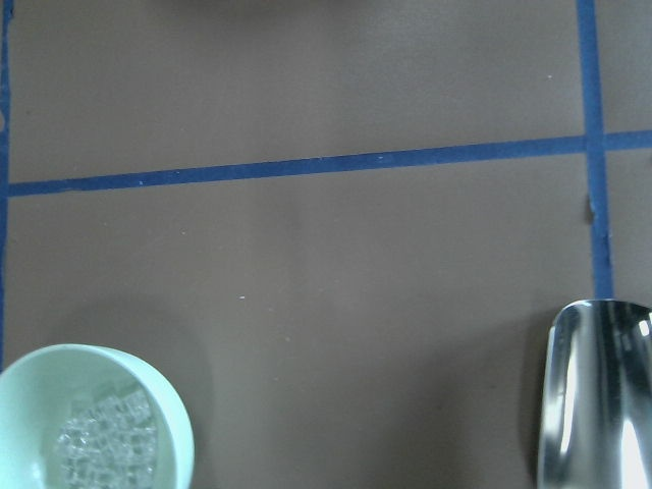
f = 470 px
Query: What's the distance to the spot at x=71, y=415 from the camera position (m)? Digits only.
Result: 0.309
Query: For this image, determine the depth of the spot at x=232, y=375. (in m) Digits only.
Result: 0.304
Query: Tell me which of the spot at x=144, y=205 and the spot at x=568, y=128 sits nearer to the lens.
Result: spot at x=568, y=128
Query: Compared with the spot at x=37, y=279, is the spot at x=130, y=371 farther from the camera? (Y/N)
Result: N
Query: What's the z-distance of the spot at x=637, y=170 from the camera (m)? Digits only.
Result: 0.266
